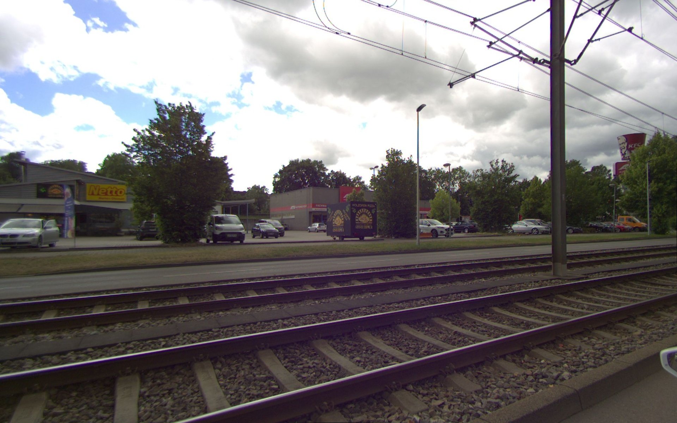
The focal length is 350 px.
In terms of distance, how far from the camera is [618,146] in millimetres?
54776

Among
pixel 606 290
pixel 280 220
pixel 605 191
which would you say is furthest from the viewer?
pixel 280 220

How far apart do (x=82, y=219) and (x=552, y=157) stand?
46.7m

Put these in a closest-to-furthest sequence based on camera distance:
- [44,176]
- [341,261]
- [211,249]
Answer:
[341,261], [211,249], [44,176]

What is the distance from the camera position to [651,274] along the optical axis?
9.21 m

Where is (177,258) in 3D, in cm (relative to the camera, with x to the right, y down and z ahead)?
(-656, 171, 1392)

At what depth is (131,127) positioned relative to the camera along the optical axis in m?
18.9

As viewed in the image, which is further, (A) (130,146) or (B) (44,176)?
(B) (44,176)

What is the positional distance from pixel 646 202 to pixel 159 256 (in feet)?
171

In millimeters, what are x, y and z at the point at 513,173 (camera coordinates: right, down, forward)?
(17443, -3907, 35214)

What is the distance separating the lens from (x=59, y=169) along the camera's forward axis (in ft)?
127

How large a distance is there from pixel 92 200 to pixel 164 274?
38186 mm

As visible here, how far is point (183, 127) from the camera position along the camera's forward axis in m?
19.8

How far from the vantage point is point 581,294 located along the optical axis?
22.5 ft

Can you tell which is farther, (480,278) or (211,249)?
(211,249)

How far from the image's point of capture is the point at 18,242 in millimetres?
15405

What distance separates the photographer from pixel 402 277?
8.87 meters

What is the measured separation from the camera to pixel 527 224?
38.3 m

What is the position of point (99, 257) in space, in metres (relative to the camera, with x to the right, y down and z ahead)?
(-9.17, 1.58, 13.19)

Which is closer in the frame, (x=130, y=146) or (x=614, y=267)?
(x=614, y=267)

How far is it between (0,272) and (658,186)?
56367 millimetres

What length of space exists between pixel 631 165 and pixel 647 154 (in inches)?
130

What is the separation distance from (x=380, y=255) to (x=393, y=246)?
368 centimetres
